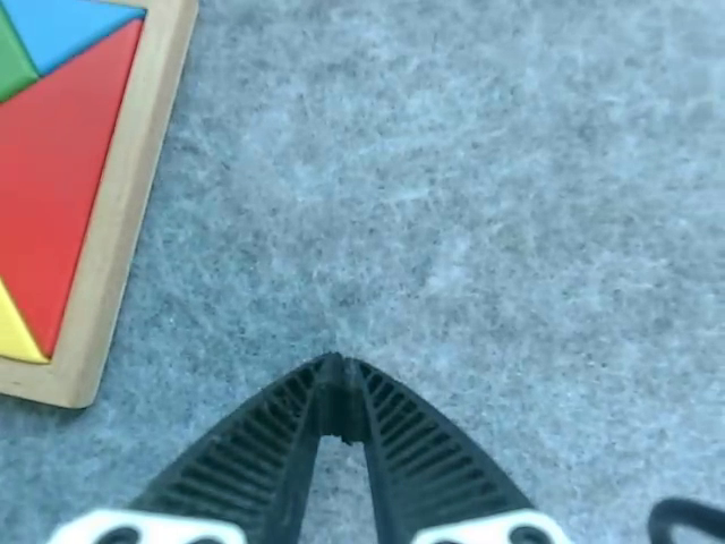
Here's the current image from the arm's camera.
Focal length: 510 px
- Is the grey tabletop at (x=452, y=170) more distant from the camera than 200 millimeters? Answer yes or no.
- no
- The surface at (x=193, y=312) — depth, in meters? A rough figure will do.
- 0.14 meters
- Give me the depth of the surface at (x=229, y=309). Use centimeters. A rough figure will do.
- 14 centimeters
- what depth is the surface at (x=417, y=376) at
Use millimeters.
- 133 millimeters
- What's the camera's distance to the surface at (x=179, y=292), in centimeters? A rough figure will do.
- 14 centimeters
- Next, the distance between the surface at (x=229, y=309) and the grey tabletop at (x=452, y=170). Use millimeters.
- 71 millimeters
